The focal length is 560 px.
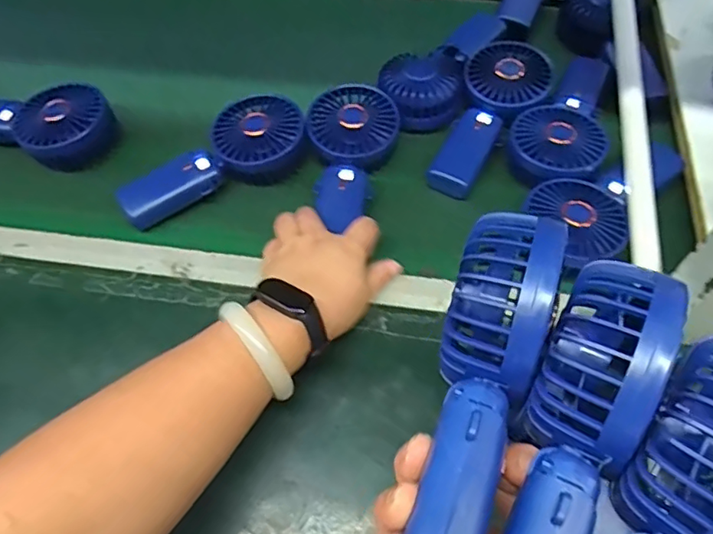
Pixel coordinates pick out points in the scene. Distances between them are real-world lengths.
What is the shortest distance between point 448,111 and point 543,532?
44.1 centimetres

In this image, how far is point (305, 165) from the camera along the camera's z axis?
554mm

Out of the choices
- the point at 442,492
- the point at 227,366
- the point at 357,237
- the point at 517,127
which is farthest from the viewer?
the point at 517,127

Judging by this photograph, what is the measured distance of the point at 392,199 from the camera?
1.922 ft

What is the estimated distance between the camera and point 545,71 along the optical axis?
0.545m

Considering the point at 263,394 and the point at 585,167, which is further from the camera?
the point at 585,167

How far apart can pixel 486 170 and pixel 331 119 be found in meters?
0.159

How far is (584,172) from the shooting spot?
0.486 m

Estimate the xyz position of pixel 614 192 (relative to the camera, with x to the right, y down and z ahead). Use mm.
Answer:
(228, -66, 484)

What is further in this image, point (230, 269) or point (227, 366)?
point (230, 269)

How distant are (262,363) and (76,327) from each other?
20.3cm

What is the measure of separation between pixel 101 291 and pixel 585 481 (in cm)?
40.9

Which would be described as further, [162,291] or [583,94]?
[583,94]

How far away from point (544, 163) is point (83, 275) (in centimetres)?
41.6

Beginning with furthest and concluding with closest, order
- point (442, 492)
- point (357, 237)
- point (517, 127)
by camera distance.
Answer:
1. point (517, 127)
2. point (357, 237)
3. point (442, 492)

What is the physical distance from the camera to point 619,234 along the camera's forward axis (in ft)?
1.482

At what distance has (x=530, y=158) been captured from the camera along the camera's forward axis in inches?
19.66

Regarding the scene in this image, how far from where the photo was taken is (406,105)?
538 millimetres

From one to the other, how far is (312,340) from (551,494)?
8.50 inches

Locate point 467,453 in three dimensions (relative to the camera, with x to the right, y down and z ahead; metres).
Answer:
(0.041, 0.068, 0.202)

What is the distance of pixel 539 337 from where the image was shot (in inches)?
8.54

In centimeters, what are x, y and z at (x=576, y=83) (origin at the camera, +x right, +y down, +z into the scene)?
(22.2, -18.6, 55.5)

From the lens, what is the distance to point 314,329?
0.382 m
